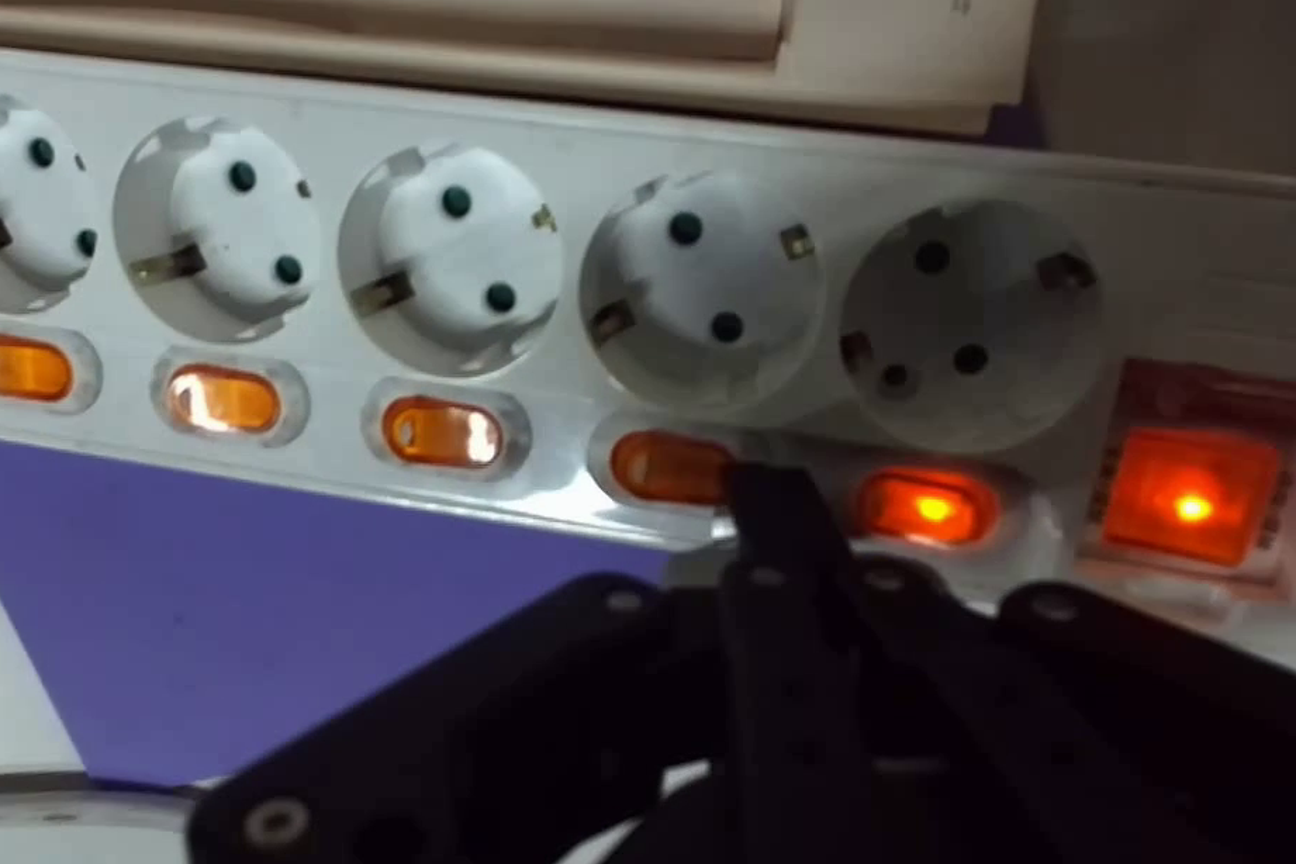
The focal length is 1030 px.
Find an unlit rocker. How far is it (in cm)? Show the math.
Location: (664, 466)
Edge pixels: (663, 503), (674, 433)
Apparent size = √((674 − 663)² + (503 − 433)²) = 71 px
Physical size ≈ 1.3 cm
Depth = focal length × physical size ÷ apparent size = 1030 × 1.3 ÷ 71 = 18.9 cm
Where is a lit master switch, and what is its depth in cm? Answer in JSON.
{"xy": [1192, 496], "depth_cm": 17.0}
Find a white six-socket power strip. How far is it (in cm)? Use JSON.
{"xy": [1227, 261], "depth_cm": 15.8}
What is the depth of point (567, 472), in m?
0.19
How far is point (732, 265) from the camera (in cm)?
18.8
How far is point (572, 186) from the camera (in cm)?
17.2
